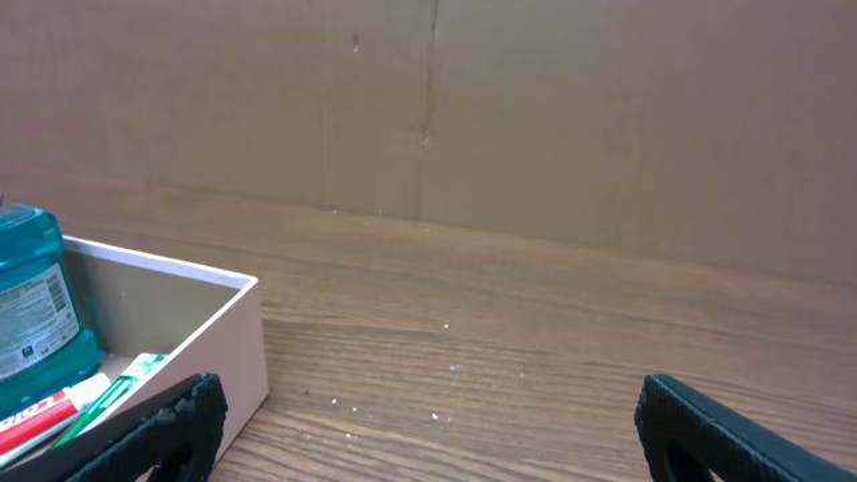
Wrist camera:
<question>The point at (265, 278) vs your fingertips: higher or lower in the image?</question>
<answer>Higher</answer>
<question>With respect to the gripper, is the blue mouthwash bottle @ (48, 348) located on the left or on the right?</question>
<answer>Left</answer>
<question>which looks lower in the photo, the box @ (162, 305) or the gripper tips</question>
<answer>The gripper tips</answer>
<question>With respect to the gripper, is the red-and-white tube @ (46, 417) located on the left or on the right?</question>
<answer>Left</answer>
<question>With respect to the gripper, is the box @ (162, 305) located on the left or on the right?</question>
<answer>Left</answer>
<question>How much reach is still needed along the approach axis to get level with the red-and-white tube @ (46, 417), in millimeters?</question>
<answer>124 millimeters</answer>
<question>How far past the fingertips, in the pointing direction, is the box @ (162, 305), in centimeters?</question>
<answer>19.0 centimeters</answer>
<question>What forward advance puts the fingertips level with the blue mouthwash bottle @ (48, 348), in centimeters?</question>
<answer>15.4 centimeters</answer>
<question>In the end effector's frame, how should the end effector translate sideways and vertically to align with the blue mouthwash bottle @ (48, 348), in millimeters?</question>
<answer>249 millimeters left, 112 millimeters down</answer>
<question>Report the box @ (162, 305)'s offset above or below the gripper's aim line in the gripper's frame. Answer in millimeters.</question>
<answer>102 millimeters down</answer>
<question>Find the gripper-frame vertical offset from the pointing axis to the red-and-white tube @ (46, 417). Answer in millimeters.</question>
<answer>141 millimeters down</answer>
